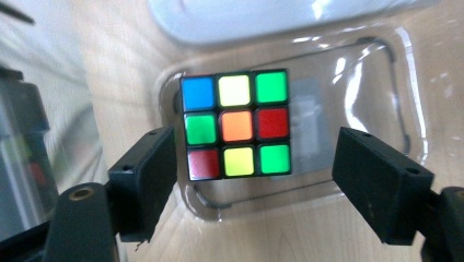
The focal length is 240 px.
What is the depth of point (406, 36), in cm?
18.1
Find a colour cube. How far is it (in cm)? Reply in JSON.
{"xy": [234, 102], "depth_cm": 12.3}
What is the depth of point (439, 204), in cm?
6.5
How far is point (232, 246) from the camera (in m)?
0.19
